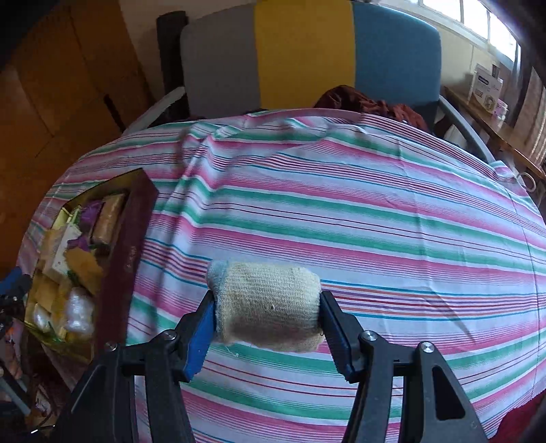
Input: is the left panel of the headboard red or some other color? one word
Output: Grey
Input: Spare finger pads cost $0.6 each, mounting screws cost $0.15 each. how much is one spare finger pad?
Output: $0.6
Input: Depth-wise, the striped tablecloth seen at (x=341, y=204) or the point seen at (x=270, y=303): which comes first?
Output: the point seen at (x=270, y=303)
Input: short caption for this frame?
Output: Gripper working over a striped bed
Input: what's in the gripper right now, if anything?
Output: It's holding a pale, beige-white rounded bundle between its two black fingers.
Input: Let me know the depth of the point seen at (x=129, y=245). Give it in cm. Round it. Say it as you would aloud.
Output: twenty-two centimetres
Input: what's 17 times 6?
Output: 102
